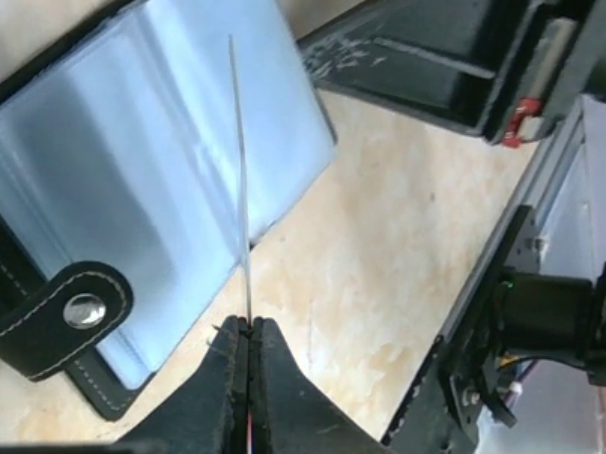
Relative to the camera, point (507, 211) is deeper than point (98, 349) by 34.5 centimetres.
From the viewpoint of this photo, point (499, 417) is 51.3 centimetres away.
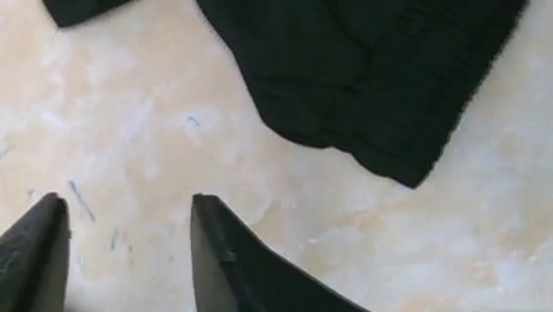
Relative to the camera, point (51, 17) is deeper than point (217, 276) by 20.8 centimetres.
From the viewpoint of this photo, point (329, 213) is 27.3 centimetres away.
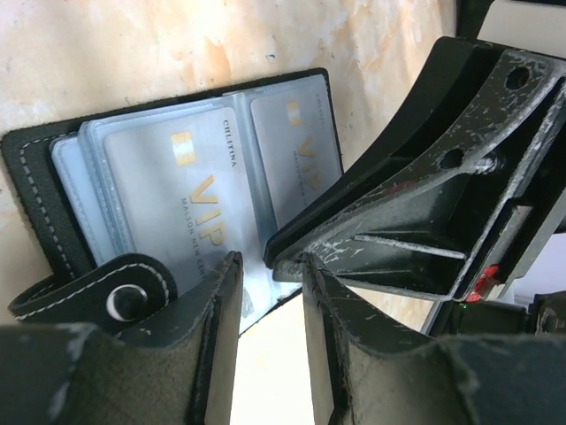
From the viewpoint of this photo, point (57, 120) is 10.9 centimetres away.
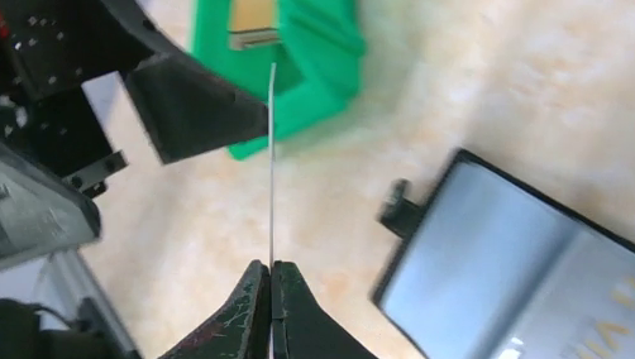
From the viewpoint of this photo, point (347, 297) is 34.8 centimetres away.
